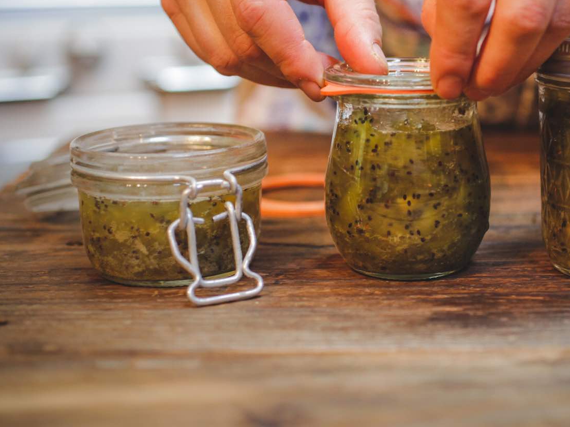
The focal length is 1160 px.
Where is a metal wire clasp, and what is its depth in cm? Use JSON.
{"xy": [236, 240], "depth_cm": 49.5}
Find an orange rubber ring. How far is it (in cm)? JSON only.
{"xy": [291, 207], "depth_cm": 60.4}
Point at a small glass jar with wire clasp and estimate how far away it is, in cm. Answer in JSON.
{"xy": [170, 204], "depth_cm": 49.4}
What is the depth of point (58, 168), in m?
0.604
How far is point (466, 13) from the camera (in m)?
0.455
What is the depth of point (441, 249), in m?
0.494
